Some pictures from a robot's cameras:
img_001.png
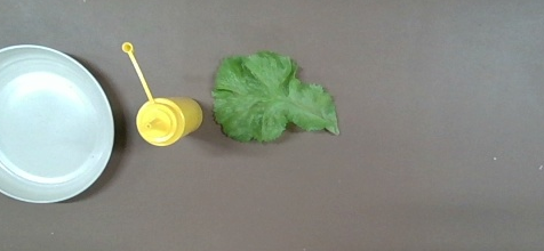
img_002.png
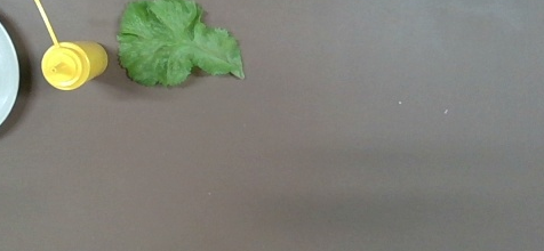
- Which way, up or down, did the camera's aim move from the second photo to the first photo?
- Up
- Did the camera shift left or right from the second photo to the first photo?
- Left
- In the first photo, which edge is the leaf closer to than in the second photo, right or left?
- Right
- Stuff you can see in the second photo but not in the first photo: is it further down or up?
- Down
